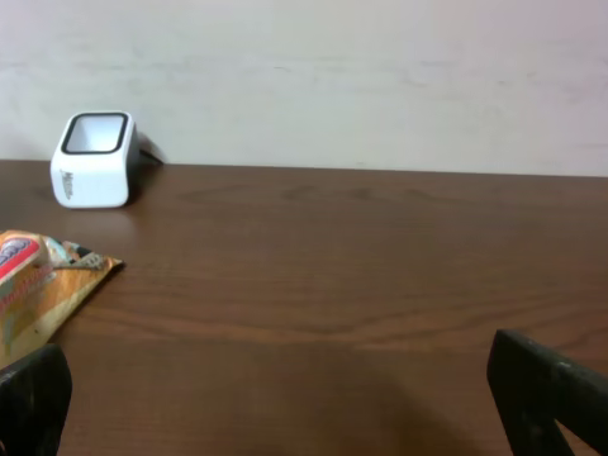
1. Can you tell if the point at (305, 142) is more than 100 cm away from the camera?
no
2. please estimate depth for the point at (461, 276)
40 cm.
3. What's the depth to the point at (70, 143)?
Its depth is about 47 cm.
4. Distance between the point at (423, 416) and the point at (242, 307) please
Around 16 cm.
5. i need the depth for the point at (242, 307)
35 cm, roughly.
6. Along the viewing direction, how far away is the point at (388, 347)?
32 cm from the camera.
